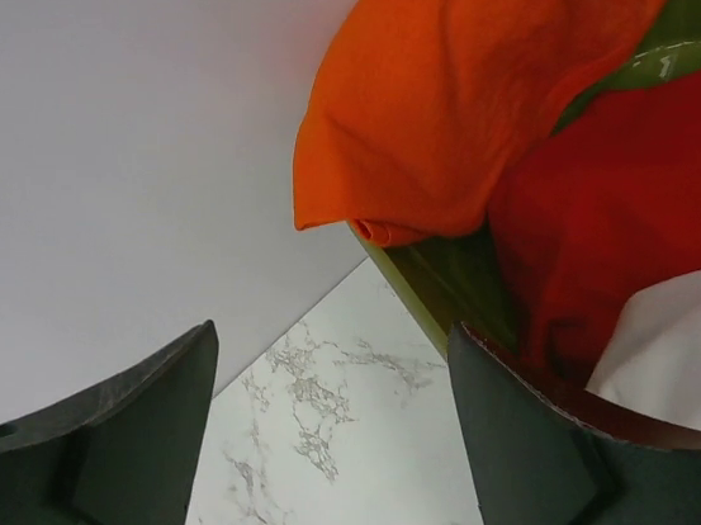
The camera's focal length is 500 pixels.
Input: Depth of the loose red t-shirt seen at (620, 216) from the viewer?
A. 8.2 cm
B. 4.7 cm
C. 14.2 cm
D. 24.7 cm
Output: D
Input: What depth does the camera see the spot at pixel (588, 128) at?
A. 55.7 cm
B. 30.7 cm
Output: B
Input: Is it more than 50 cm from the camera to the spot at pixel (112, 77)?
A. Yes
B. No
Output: B
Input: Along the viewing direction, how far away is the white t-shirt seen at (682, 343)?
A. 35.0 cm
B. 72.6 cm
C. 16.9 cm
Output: C
